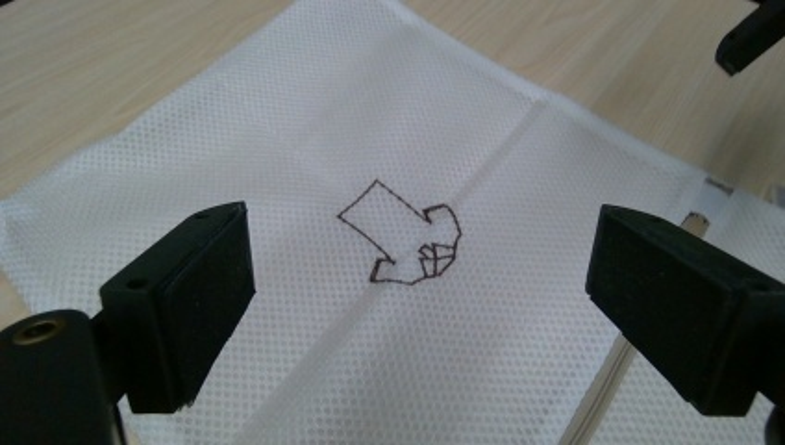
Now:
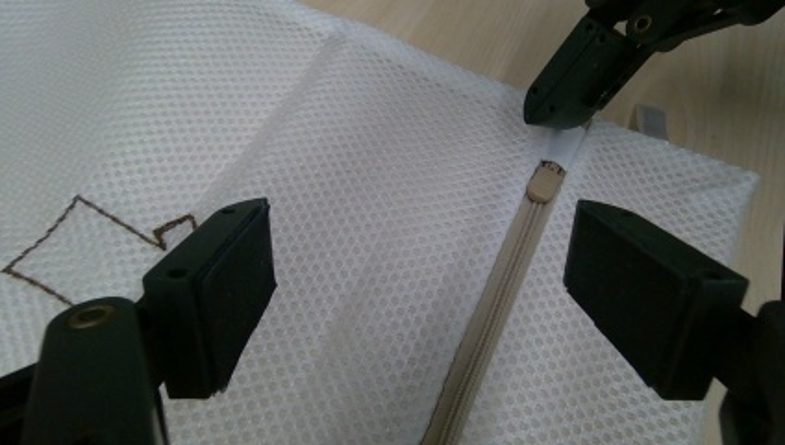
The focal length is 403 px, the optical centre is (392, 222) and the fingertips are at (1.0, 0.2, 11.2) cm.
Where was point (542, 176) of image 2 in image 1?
[690, 223]
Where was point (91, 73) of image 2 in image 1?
[377, 102]
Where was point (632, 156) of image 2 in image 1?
[766, 221]
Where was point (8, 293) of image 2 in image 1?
[340, 230]
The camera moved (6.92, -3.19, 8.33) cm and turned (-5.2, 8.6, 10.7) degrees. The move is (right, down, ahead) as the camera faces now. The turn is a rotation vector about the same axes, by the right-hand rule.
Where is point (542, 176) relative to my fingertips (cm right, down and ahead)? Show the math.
In image 1: (690, 223)
Lens distortion: small
Without the rotation = (690, 223) rotated by (5.2, -8.6, -10.7) degrees = (600, 142)
Shift in x = 600 - 542 = 58 px
Pixels from centre = 600 - 392 = 208 px
Depth = (focal length × move right - pixels from centre × move ahead) / shift = (403 × 6.92 - 208 × 8.33) / 58 = (2788.76 - 1732.64) / 58 = 1056.12 / 58 = 18.2 cm
Right of the camera = (x - centre x) × depth / focal length = (542 - 392) × 18.2 / 403 = 6.8 cm
Down from the camera = (y - centre y) × depth / focal length = (176 - 222) × 18.2 / 403 = -2.1 cm
From the fingertips = (right, down, depth) - fingertips = (6.8, -2.1, 18.2) - (1.0, 0.2, 11.2) = (5.8, -2.3, 7.0) cm
Between the fingers? no
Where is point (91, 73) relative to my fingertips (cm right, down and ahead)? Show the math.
In image 1: (377, 102)
Lens distortion: small
Without the rotation = (377, 102) rotated by (5.2, -8.6, -10.7) degrees = (287, 69)
Shift in x = 287 - 91 = 196 px
Pixels from centre = 287 - 392 = -105 px
Depth = (focal length × move right - pixels from centre × move ahead) / shift = (403 × 6.92 - (-105) × 8.33) / 196 = (2788.76 - (-874.65)) / 196 = 3663.41 / 196 = 18.7 cm
Right of the camera ≈ -14.1 cm
Down from the camera ≈ -7.0 cm
From the fingertips = (right, down, depth) - fingertips = (-14.1, -7.0, 18.7) - (1.0, 0.2, 11.2) = (-15.1, -7.2, 7.5) cm
Between the fingers? no
